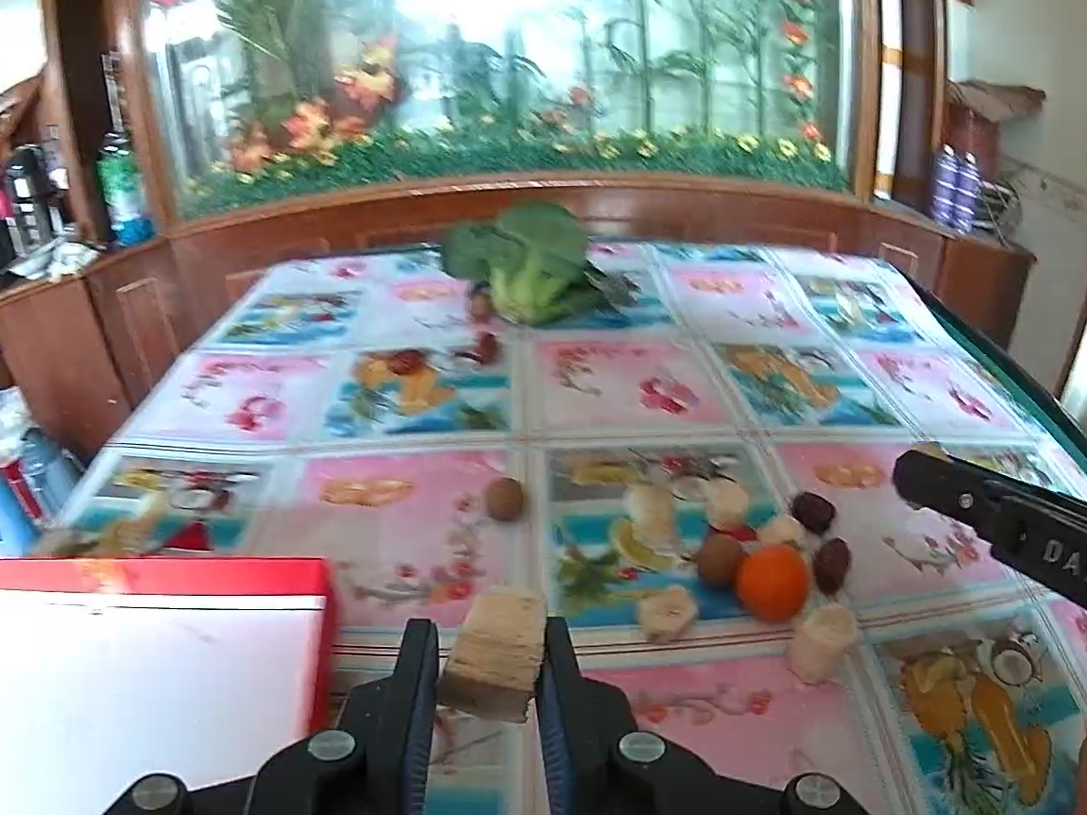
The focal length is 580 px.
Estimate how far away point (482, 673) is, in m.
0.106
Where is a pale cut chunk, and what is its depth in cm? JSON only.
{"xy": [495, 665], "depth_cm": 10.5}
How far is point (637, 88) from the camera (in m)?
1.069
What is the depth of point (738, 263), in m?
0.546
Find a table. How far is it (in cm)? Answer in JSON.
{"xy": [724, 399], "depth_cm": 36.7}
